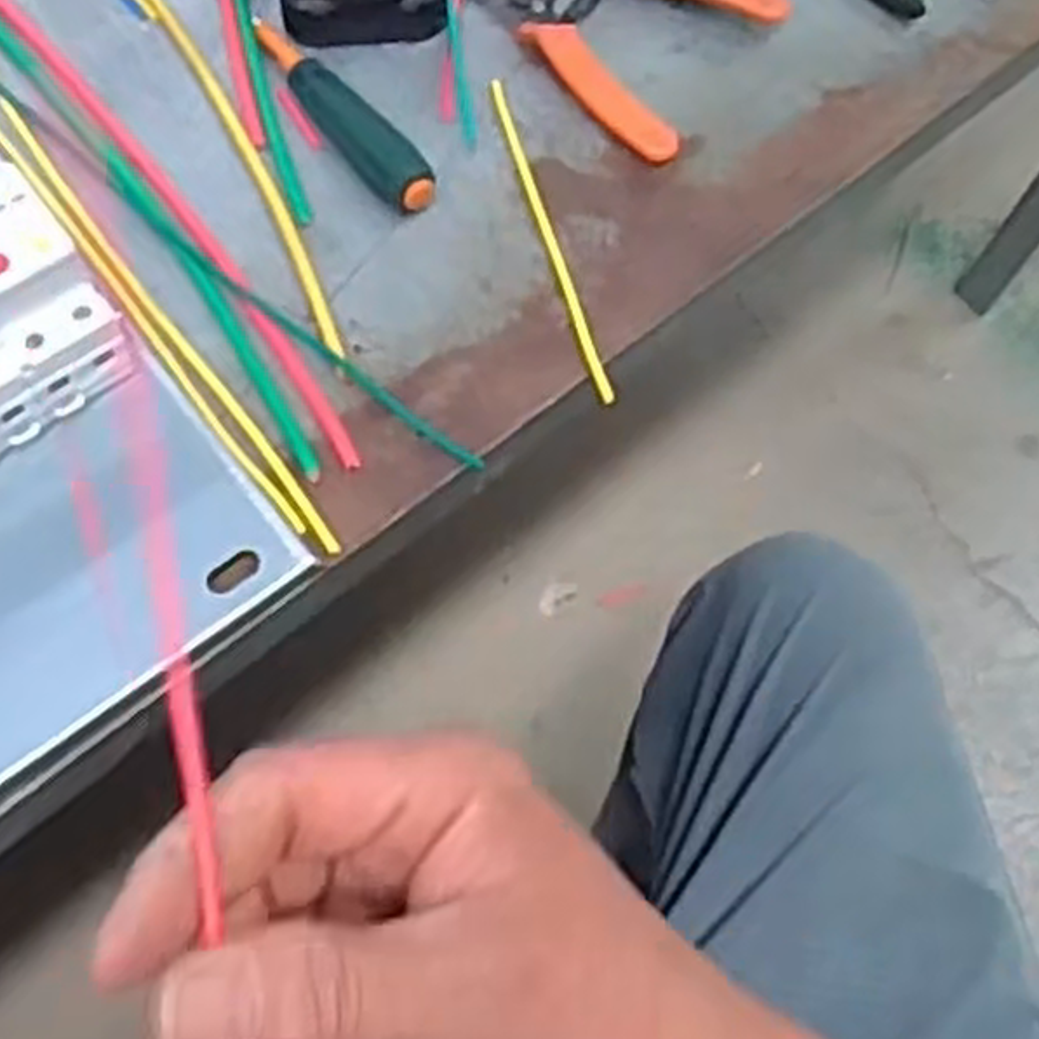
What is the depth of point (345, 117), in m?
0.555
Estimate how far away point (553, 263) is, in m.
0.548
